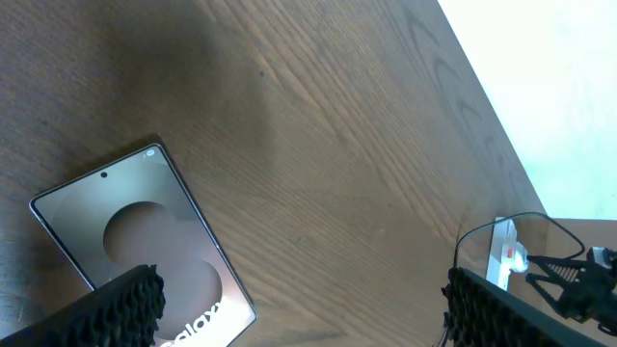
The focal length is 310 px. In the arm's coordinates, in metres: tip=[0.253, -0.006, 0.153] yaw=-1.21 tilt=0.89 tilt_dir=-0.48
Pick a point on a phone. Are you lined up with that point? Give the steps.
Phone: pixel (120, 217)
Spot straight below the gripper: (149, 238)
Gap right in the image ≈ -0.018 m
Gap up in the image ≈ 0.015 m
Image right, in the arm's axes = (cos(yaw), sin(yaw)) = (cos(-1.21), sin(-1.21)) = (0.353, -0.936)
Image up, in the arm's axes = (-sin(yaw), cos(yaw)) = (0.936, 0.353)
Move = gap right * image right + gap up * image up = -0.018 * (0.353, -0.936) + 0.015 * (0.936, 0.353) = (0.008, 0.022) m
New position = tip + move = (0.253, -0.006) + (0.008, 0.022) = (0.261, 0.016) m
Distance to move = sqrt(0.008^2 + 0.022^2) = 0.023 m
Lined up (within 0.02 m)? 0.023 >= 0.02, so no
